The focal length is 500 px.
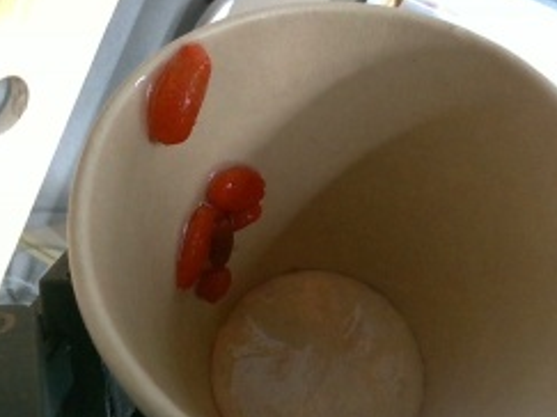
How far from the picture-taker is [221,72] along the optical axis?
0.091m

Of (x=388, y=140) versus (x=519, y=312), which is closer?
(x=519, y=312)

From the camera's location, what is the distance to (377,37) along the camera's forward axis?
9.3 centimetres

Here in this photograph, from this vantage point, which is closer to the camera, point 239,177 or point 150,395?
point 150,395

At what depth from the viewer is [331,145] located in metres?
0.120

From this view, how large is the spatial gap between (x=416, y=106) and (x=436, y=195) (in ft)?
0.077

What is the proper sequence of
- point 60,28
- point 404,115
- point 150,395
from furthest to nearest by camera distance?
point 60,28 → point 404,115 → point 150,395

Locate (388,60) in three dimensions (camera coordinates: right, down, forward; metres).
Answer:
(0.022, -0.029, 0.097)

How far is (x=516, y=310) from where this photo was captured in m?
0.092

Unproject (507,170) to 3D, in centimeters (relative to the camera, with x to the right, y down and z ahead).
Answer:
(4.3, -0.7, 9.3)

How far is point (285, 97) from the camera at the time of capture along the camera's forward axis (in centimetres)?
10.4

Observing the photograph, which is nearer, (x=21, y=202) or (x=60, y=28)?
(x=60, y=28)

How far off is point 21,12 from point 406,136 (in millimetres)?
315

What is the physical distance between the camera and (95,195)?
0.236 feet

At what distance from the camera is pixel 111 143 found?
0.077 meters

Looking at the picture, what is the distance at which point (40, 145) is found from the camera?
0.421m

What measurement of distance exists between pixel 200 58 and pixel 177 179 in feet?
0.078

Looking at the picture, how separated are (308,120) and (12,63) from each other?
311 millimetres

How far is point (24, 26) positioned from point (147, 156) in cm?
31.2

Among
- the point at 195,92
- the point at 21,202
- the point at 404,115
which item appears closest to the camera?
the point at 195,92

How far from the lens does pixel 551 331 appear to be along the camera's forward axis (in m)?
0.080

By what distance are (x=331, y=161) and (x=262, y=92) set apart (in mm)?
32

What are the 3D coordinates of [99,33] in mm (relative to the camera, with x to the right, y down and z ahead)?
(-152, -150, 417)
